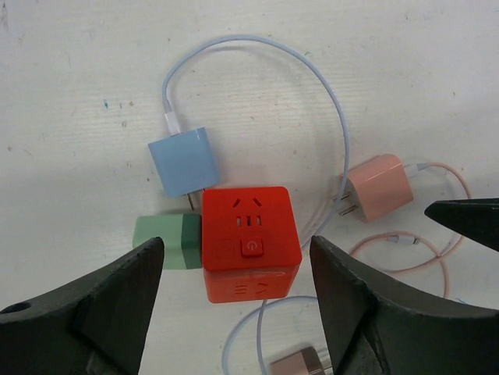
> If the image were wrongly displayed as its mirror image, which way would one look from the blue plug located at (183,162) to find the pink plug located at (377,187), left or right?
left
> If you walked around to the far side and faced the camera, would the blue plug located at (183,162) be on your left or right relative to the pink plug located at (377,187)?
right
